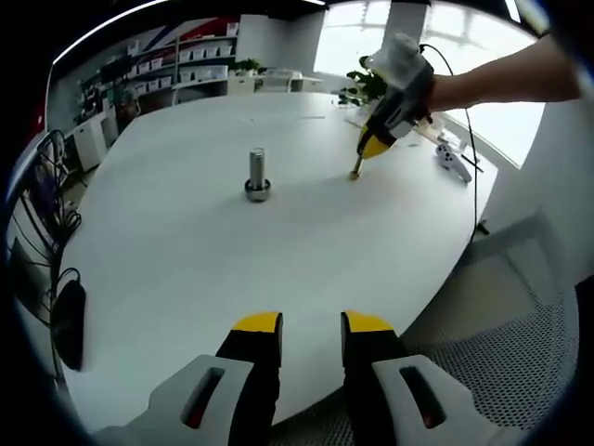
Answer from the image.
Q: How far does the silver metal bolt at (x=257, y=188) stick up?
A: 6.7 centimeters
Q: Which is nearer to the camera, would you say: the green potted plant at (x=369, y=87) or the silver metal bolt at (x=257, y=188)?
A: the silver metal bolt
